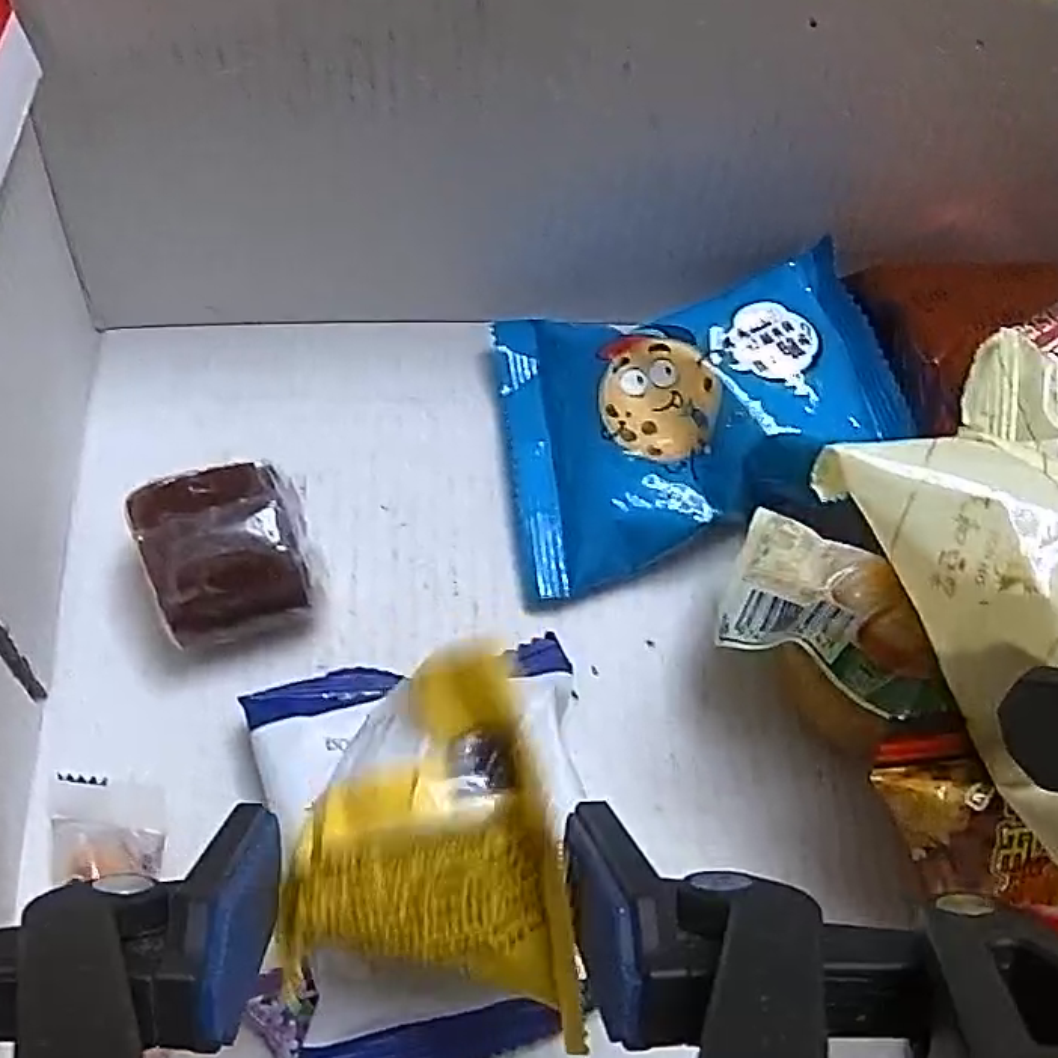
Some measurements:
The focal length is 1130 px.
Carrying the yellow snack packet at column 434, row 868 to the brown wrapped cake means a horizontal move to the left in the frame.
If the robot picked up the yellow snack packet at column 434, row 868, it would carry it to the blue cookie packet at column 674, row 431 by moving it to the right in the frame.
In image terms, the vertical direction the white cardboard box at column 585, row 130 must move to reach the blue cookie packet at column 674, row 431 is down.
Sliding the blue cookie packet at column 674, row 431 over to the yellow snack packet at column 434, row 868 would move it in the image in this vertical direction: down.
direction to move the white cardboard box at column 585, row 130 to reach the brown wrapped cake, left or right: left
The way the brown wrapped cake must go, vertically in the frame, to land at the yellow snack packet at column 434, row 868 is down.
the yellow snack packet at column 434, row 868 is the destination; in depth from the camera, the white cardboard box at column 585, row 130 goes closer
